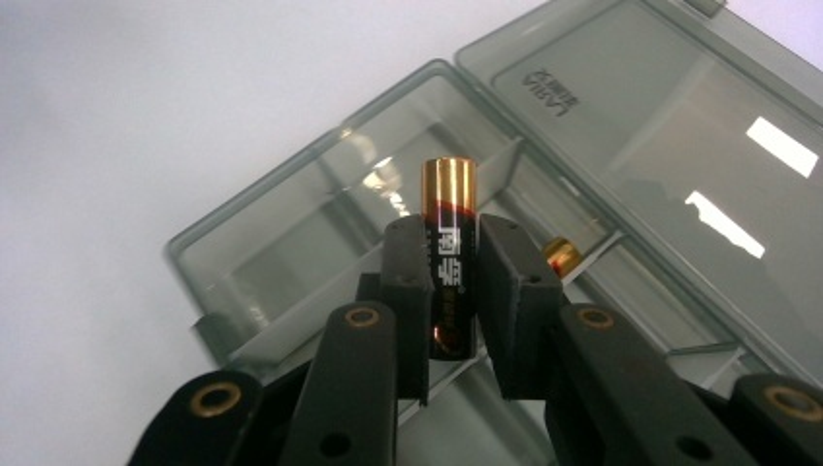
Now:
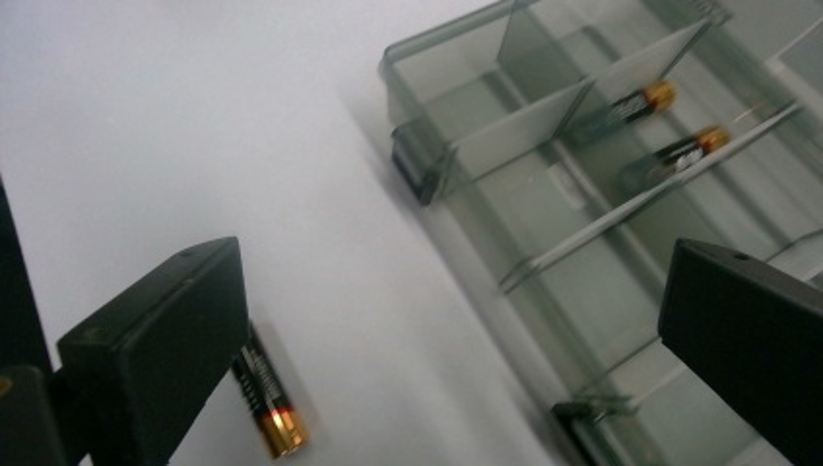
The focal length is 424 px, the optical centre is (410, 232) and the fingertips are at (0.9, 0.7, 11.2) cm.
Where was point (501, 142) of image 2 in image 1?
[298, 326]
